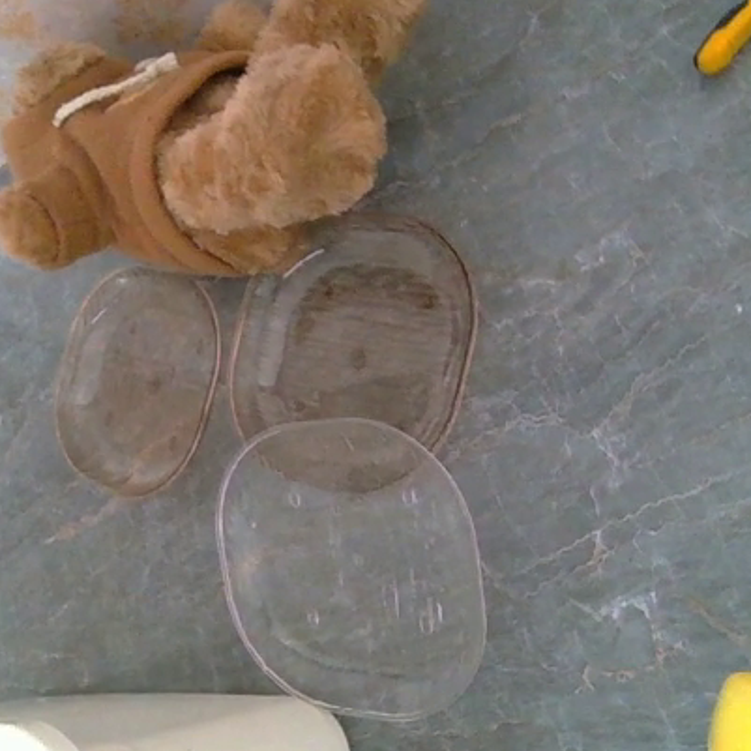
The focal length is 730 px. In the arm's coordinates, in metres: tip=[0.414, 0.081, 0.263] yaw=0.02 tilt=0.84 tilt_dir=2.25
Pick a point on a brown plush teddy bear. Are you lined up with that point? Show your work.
Brown plush teddy bear: pixel (206, 137)
Where the gripper would land if lowered vertically: (686, 606)
Offset right in the picture: about -0.160 m
Offset up in the picture: about 0.203 m
Picture right, in the arm's axes = (cos(yaw), sin(yaw)) = (cos(0.02), sin(0.02)) = (1.000, 0.020)
Picture up, in the arm's axes = (-sin(yaw), cos(yaw)) = (-0.020, 1.000)
Move = offset right * picture right + offset up * picture up = -0.160 * (1.000, 0.020) + 0.203 * (-0.020, 1.000) = (-0.164, 0.200) m
Target = tip + move = (0.414, 0.081) + (-0.164, 0.200) = (0.250, 0.281) m
Length of the move = sqrt((-0.164)^2 + 0.200^2) = 0.259 m
Lined up (within 0.02 m)? 0.259 >= 0.02, so no
